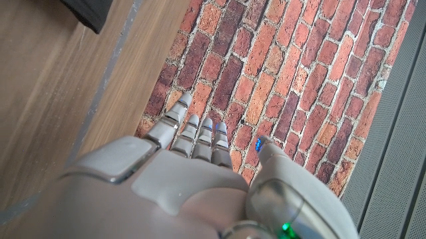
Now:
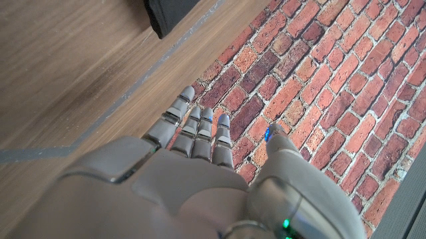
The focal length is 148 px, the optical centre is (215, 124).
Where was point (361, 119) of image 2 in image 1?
[339, 43]
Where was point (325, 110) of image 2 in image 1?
[304, 46]
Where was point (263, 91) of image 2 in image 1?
[238, 48]
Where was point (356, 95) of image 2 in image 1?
[331, 20]
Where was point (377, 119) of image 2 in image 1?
[355, 38]
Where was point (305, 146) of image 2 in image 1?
[291, 90]
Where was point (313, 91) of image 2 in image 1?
[288, 31]
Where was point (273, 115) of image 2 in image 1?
[255, 70]
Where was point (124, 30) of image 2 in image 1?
[48, 39]
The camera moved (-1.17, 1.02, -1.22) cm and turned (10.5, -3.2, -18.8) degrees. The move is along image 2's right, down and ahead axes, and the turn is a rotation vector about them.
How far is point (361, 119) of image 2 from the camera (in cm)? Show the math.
Same point in image 1: (339, 43)
Lens distortion: small, but non-square pixels can throw off triangulation
Estimated depth ~ 61.0 cm
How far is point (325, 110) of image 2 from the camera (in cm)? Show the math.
Same point in image 1: (304, 46)
Lens distortion: small, but non-square pixels can throw off triangulation
Estimated depth ~ 59.8 cm
